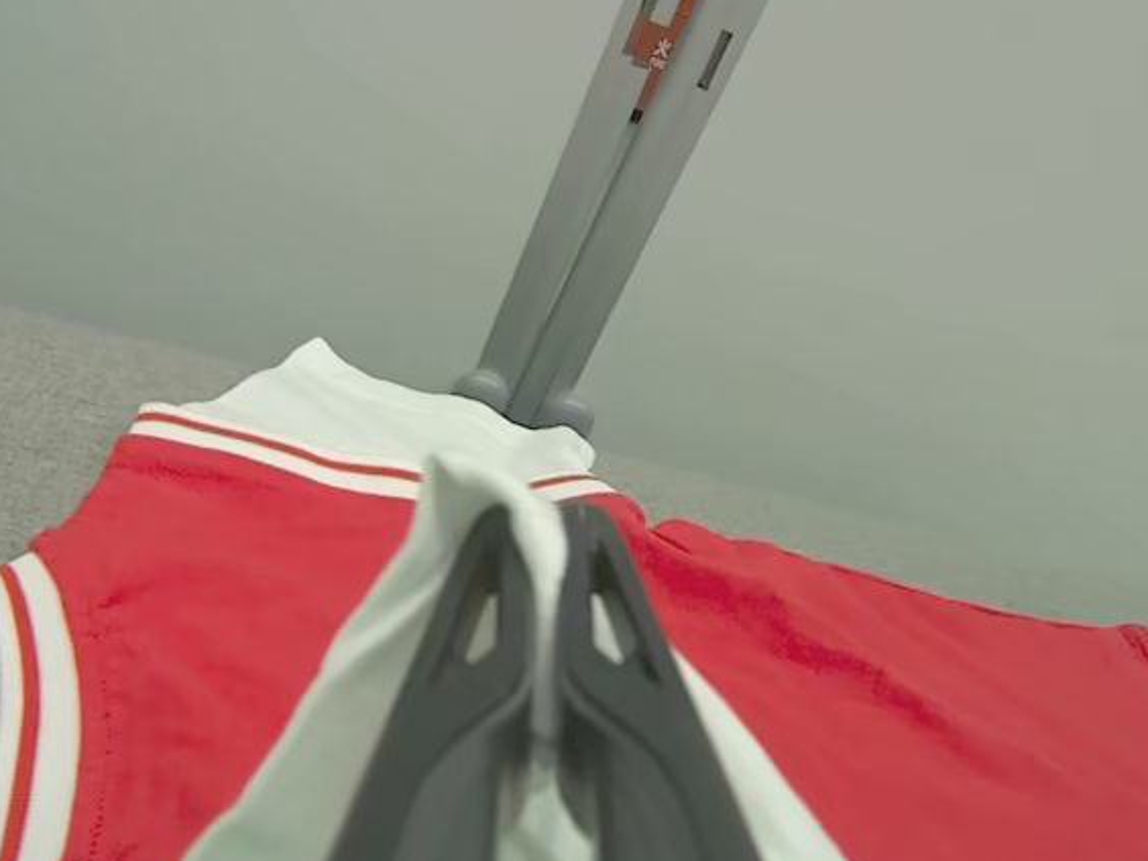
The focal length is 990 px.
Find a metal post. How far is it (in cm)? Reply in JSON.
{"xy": [636, 129], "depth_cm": 61.9}
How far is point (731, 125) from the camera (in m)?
0.619
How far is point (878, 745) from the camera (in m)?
0.297
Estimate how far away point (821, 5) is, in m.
0.582
